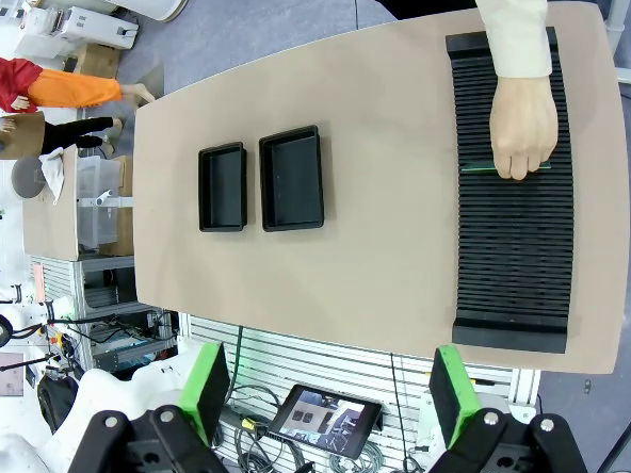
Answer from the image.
Camera-to-rack at pixel 515,259 range? Report lengths in cm. Round it.
Answer: 51
So how far away from us is the spot at pixel 478,367 in this picture? Report lengths in cm. Round it.
Answer: 69
Of the two, the spot at pixel 62,284 and the BCB at pixel 483,169, which one is farther back?
Answer: spot at pixel 62,284
The spot at pixel 157,317 is how far from the camera? Report lengths in cm. Round it.
Answer: 227
Say the depth of the spot at pixel 365,385. Report lengths in cm. Round it.
Answer: 83
